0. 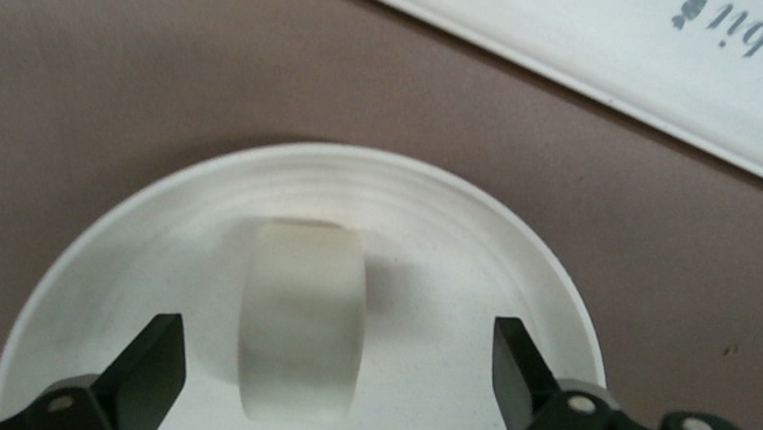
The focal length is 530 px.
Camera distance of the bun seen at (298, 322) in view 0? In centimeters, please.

14.4 cm

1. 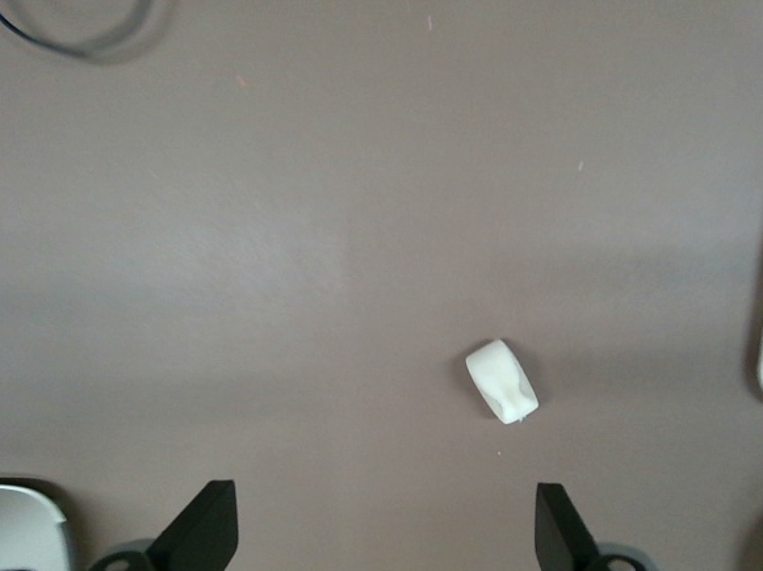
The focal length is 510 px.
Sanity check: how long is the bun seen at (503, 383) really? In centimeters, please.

6.6 cm

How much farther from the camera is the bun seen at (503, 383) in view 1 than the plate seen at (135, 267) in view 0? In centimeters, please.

22.4 cm

